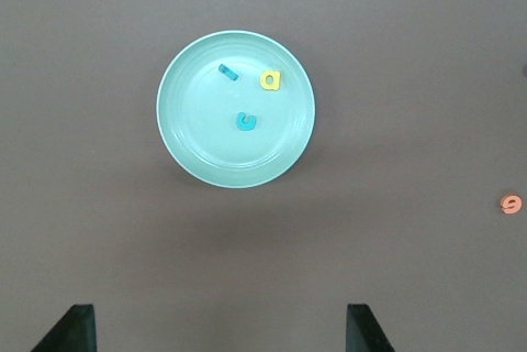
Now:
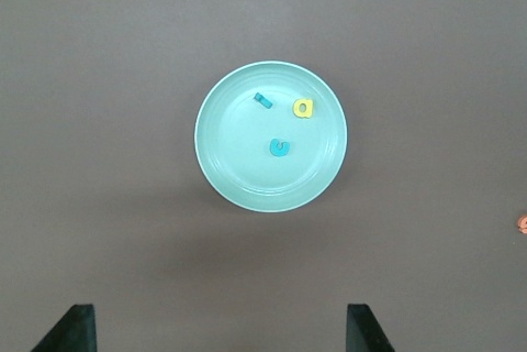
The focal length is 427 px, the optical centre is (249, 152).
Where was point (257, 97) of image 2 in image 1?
[221, 68]
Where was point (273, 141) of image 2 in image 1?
[240, 114]
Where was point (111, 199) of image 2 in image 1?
[77, 173]
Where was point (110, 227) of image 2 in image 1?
[77, 201]
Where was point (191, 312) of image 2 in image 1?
[161, 287]
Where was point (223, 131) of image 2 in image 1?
[187, 104]
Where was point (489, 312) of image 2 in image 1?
[467, 294]
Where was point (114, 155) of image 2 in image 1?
[79, 129]
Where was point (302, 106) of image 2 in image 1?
[269, 78]
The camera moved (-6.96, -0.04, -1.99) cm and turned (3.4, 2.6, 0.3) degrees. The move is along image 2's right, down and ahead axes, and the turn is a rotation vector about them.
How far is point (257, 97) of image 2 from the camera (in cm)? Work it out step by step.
Match in image 1: (221, 68)
Lens distortion: small
With the camera's turn undone = (221, 68) rotated by (-3.4, -2.6, -0.3) degrees = (201, 94)
Shift in x = 201 - 257 = -56 px
Pixels from centre = 201 - 249 = -48 px
Depth = (focal length * move right - pixels from centre * move ahead) / shift = (427 * (-6.96) - (-48) * (-1.99)) / (-56) = (-2971.92 - 95.52) / (-56) = -3067.44 / (-56) = 54.8 cm
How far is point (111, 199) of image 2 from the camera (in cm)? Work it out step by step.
Match in image 1: (77, 173)
Lens distortion: small
With the camera's turn undone = (77, 173) rotated by (-3.4, -2.6, -0.3) degrees = (53, 200)
Shift in x = 53 - 111 = -58 px
Pixels from centre = 53 - 249 = -196 px
Depth = (focal length * move right - pixels from centre * move ahead) / shift = (427 * (-6.96) - (-196) * (-1.99)) / (-58) = (-2971.92 - 390.04) / (-58) = -3361.96 / (-58) = 58.0 cm
